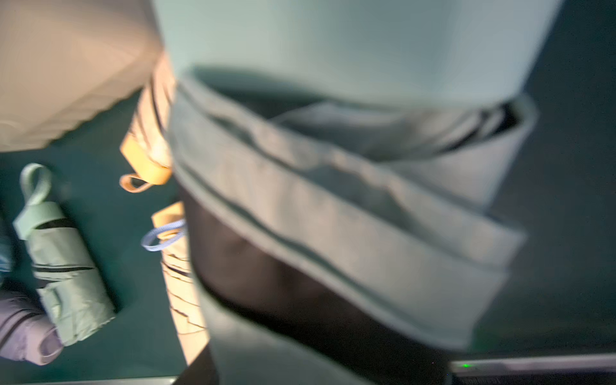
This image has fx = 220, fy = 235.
Between the spot at (72, 368) and the spot at (139, 160), the one that comes first in depth is the spot at (139, 160).
Between the spot at (120, 74) and the spot at (64, 132), the one that comes first in depth is the spot at (120, 74).
Between the spot at (544, 177) and the spot at (77, 318), the one that comes first in depth is the spot at (544, 177).
The spot at (133, 152) lies at roughly 0.194 m from the camera.
The Euclidean distance from the spot at (120, 74) to the spot at (72, 368) measures 0.368 m.
